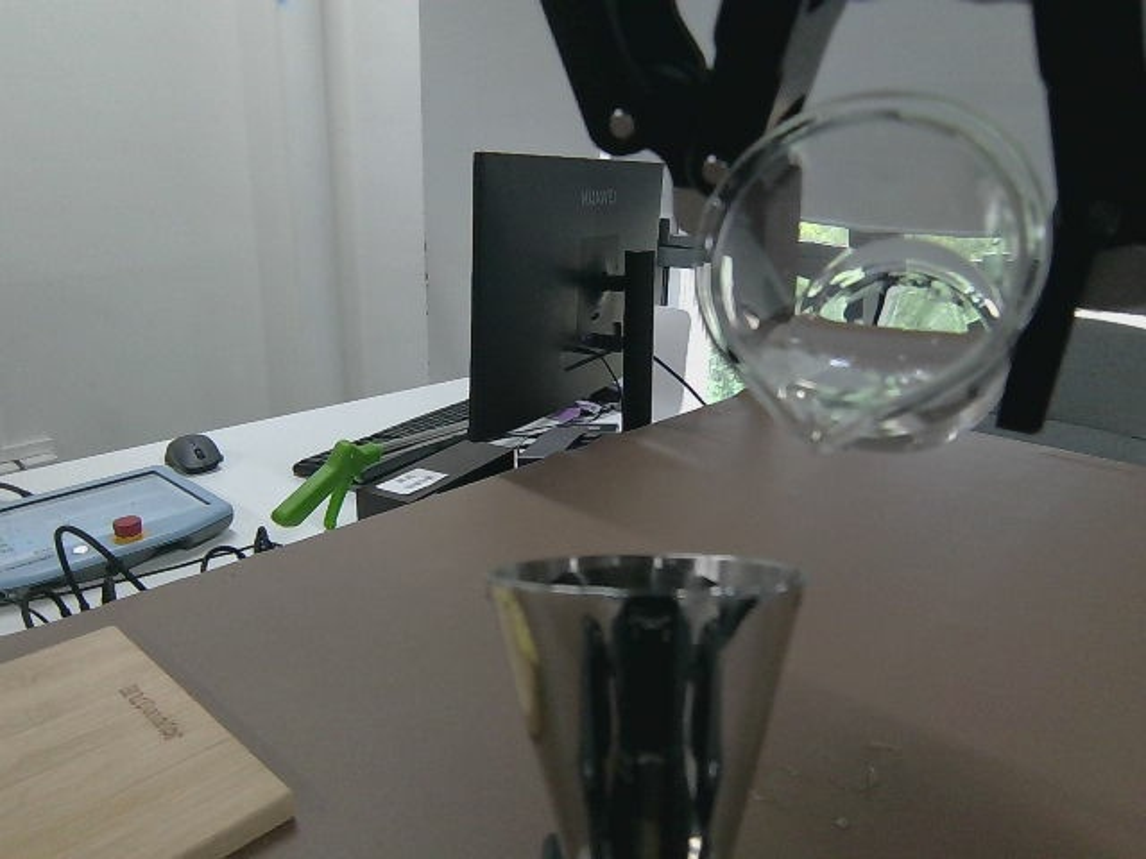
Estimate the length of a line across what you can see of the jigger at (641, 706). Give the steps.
True size ≈ 4.4 cm
Endpoints: (521, 706), (772, 706)
Size in the image = 772 − 521 = 251 px
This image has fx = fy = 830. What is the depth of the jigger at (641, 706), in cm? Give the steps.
Distance from the camera = focal length × true size ÷ size in the image = 830 × 4.4 ÷ 251 = 14.5 cm
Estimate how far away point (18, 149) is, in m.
2.162
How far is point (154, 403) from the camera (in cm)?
256.7
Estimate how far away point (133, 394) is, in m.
2.515
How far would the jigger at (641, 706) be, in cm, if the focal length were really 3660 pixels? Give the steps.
Distance from the camera = focal length × true size ÷ size in the image = 3660 × 4.4 ÷ 251 = 64.2 cm
